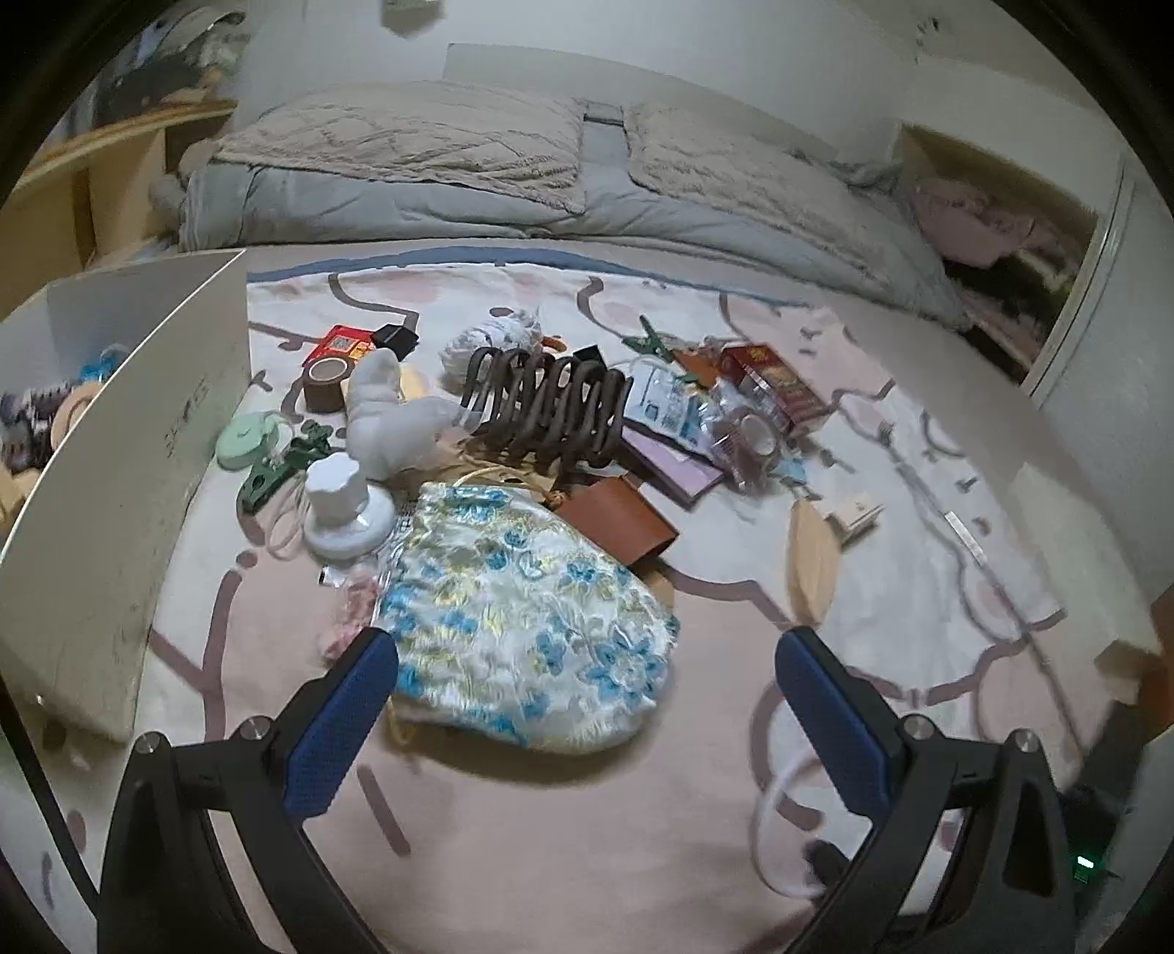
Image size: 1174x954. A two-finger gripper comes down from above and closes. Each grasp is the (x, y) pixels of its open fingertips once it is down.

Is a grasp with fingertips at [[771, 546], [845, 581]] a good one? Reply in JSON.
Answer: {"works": true}

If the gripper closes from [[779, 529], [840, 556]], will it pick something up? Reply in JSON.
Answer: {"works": true}

